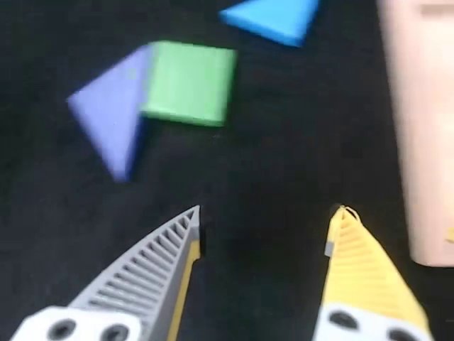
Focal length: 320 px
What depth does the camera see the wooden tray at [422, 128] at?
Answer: 14.8 cm from the camera.
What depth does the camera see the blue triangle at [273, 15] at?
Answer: 15.5 cm from the camera.
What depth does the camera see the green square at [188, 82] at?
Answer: 15.2 cm from the camera.
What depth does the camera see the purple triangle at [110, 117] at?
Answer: 15.7 cm from the camera.
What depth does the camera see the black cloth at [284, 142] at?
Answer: 15.5 cm from the camera.
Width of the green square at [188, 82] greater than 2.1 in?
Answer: no
